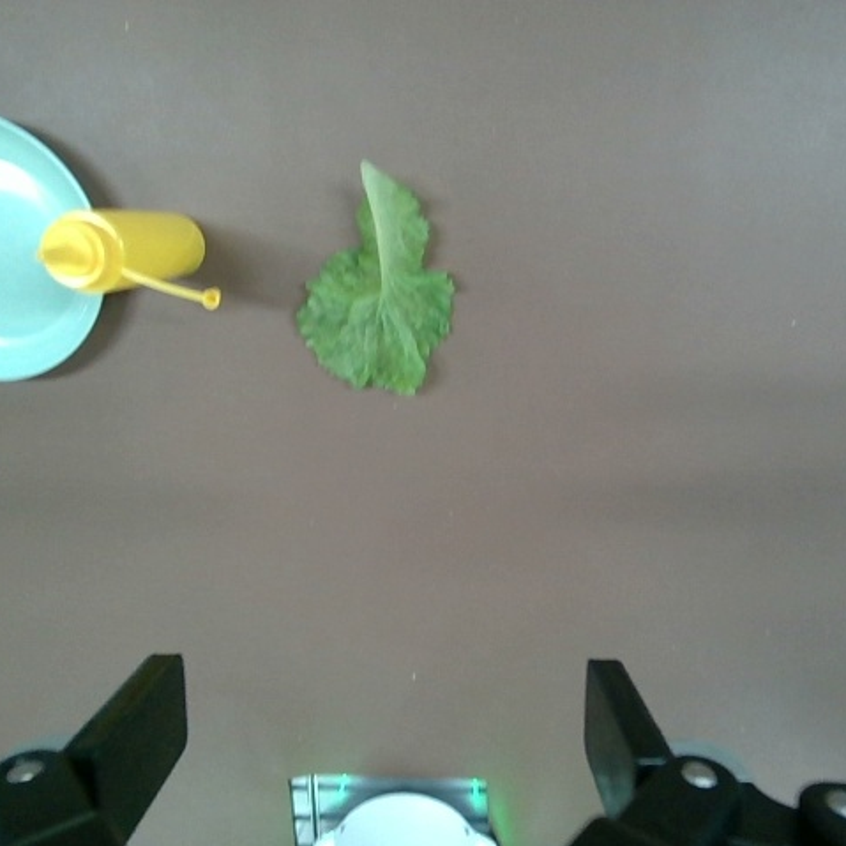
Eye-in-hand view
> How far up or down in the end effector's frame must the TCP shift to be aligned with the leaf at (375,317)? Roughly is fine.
0.10 meters up
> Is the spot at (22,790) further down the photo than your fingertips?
yes
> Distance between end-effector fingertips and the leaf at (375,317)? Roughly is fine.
0.39 meters
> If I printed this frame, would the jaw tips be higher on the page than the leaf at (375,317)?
no
